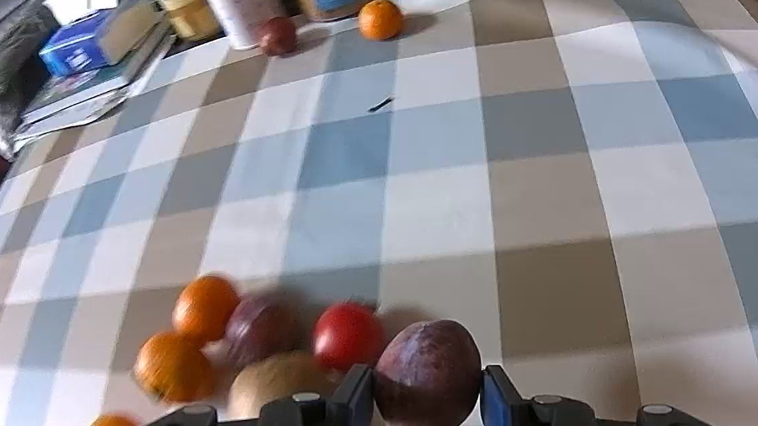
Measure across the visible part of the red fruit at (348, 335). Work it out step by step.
Real size ≈ 3.4 cm
Edge pixels: (313, 345), (382, 326)
Size in the image = √((382 - 313)² + (345 - 326)²) = 72 px
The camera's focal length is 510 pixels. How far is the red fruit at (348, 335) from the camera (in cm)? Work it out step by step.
Distance from the camera = focal length · real size / size in the image = 510 · 3.4 / 72 = 24.1 cm
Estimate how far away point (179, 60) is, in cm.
49.0
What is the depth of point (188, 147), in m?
0.387
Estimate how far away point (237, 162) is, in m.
0.360
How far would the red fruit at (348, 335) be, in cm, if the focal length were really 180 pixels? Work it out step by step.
Distance from the camera = focal length · real size / size in the image = 180 · 3.4 / 72 = 8.5 cm
